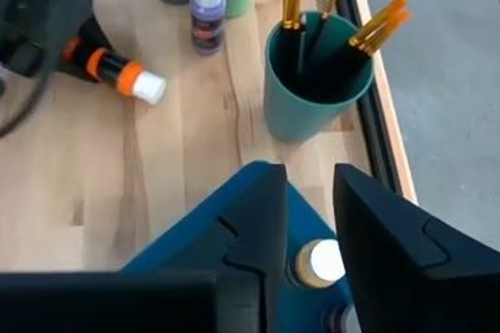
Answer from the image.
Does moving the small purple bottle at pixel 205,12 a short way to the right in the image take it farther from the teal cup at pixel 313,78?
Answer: no
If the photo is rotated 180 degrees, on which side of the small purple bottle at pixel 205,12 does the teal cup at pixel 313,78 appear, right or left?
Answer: left
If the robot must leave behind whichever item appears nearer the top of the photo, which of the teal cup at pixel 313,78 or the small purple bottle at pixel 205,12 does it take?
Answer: the teal cup
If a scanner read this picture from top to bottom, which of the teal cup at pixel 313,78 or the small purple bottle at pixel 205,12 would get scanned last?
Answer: the teal cup
